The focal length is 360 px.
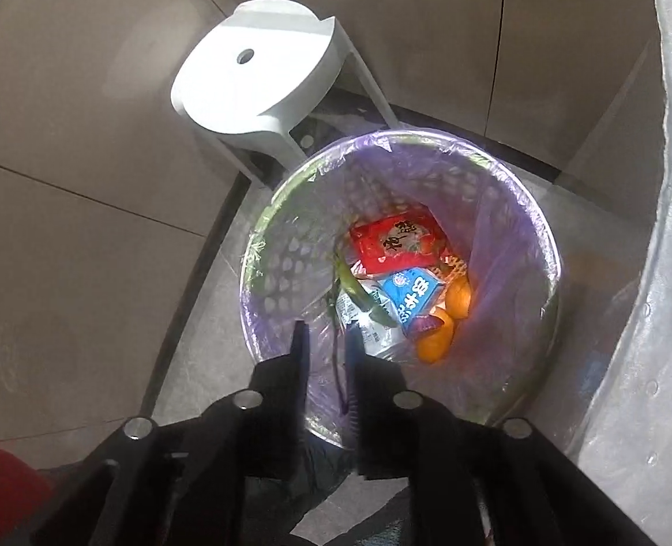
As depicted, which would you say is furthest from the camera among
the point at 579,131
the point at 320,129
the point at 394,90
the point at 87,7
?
the point at 320,129

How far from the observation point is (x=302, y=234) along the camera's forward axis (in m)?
0.347

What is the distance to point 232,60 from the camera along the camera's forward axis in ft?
1.643

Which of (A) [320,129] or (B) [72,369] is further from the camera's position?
(A) [320,129]

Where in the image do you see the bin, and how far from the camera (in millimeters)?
[270, 222], 307 millimeters

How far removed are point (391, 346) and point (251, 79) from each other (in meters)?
0.440

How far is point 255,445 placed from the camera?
0.074 m

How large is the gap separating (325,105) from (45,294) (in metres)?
0.856

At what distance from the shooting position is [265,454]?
2.90 inches

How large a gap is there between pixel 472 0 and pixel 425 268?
0.373m

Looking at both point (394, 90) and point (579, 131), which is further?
point (394, 90)

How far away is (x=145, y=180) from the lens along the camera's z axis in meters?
0.621

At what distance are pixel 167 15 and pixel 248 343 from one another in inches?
22.82

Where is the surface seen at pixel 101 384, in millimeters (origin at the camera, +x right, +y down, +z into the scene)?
(-595, 301, 737)

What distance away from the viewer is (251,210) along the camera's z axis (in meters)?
0.953

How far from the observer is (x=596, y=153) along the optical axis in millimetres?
300

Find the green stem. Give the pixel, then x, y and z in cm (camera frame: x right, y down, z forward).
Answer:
[356,294], at (2.6, 2.7, 44.3)

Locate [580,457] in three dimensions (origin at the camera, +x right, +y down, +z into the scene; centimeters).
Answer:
(8.0, 6.3, 8.5)

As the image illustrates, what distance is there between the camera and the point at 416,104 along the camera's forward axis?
0.716 meters
